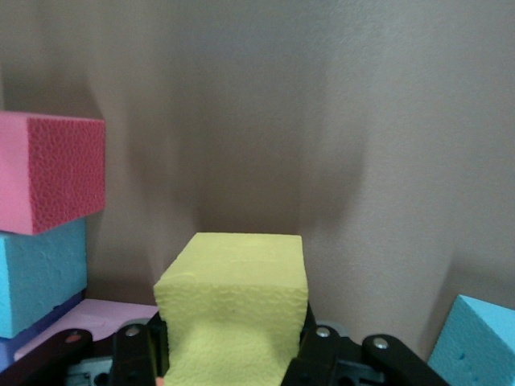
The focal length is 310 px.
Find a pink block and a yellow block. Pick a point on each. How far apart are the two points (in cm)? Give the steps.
Pink block: pixel (52, 186), depth ~ 16.5 cm
Yellow block: pixel (231, 297), depth ~ 12.0 cm
Offset in the image plane ~ 10.9 cm
Depth offset = 16.5 - 12.0 = 4.5 cm
Distance = sqrt(offset in the image plane**2 + depth offset**2) = sqrt(10.9**2 + 4.5**2) = 11.8 cm
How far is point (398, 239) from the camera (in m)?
0.188
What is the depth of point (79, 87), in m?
0.199
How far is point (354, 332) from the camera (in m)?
0.203
